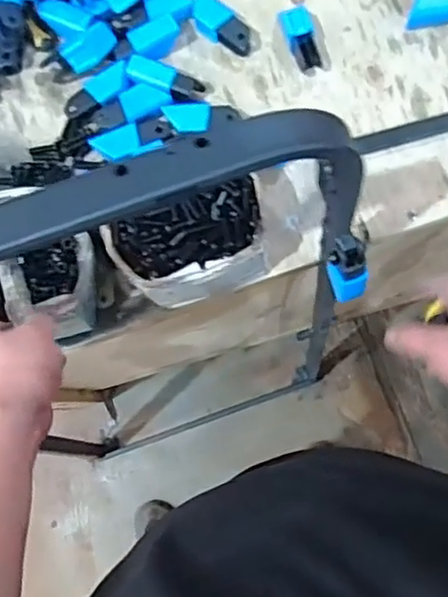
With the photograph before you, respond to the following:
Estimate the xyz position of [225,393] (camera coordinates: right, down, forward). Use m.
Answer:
(0.005, 0.213, 1.425)

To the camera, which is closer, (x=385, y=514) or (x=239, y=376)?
(x=385, y=514)

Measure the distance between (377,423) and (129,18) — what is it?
981mm

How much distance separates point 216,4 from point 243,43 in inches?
2.01

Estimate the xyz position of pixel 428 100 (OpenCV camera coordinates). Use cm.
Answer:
(23.4, -22.6, 72.6)

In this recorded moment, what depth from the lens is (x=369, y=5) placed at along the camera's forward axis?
0.758 m

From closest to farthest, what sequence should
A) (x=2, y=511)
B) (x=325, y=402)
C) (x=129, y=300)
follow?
(x=2, y=511) → (x=129, y=300) → (x=325, y=402)

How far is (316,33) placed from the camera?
75.1 centimetres

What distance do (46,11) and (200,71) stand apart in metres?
0.183

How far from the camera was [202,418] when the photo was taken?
1424 mm

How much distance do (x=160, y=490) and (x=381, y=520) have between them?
114.8 cm

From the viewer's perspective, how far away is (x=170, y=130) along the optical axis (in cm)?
71.6

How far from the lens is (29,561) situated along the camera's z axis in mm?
1352

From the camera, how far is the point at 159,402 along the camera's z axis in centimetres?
141.0

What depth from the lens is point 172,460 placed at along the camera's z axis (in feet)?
4.636

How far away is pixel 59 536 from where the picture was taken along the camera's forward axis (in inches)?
54.14

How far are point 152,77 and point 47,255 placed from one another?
0.741 ft

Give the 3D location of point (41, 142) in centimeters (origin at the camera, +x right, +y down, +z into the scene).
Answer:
(-20.4, -17.4, 74.1)

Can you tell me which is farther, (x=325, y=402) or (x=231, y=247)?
(x=325, y=402)

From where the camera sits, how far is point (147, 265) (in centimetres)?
63.1

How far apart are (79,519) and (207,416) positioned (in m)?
0.349

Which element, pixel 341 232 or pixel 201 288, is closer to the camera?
pixel 341 232

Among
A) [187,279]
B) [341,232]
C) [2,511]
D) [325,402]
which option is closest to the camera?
[2,511]
